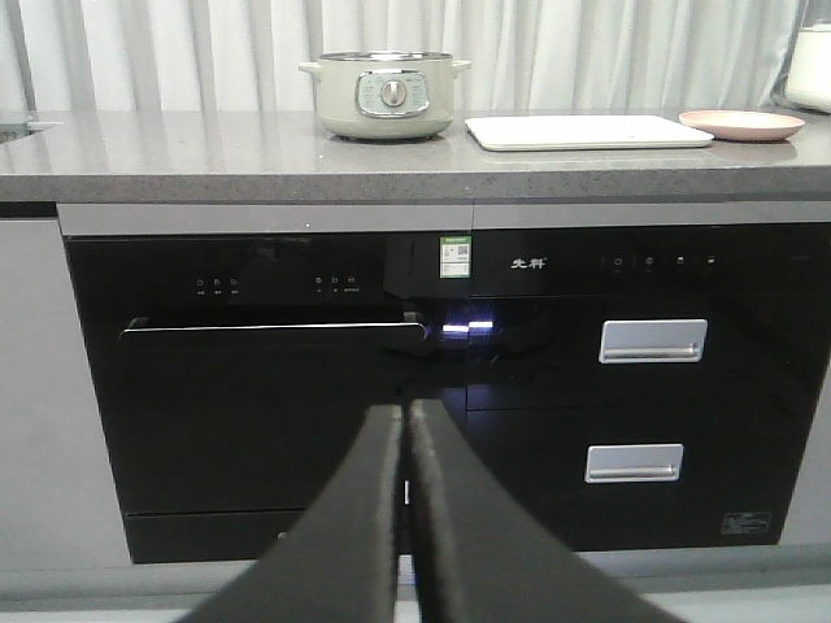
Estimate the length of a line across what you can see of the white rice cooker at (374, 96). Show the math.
Physical size ≈ 23.6 cm
Opposite edges: (316, 96), (453, 96)
Apparent size = 453 − 316 = 137 px
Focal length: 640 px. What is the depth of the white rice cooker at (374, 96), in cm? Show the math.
Depth = focal length × physical size / apparent size = 640 × 23.6 / 137 = 110.2 cm
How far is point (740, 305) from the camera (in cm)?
100.2
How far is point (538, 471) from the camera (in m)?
1.114
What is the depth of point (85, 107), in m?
1.483
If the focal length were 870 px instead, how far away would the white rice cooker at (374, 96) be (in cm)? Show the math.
Depth = focal length × physical size / apparent size = 870 × 23.6 / 137 = 149.9 cm
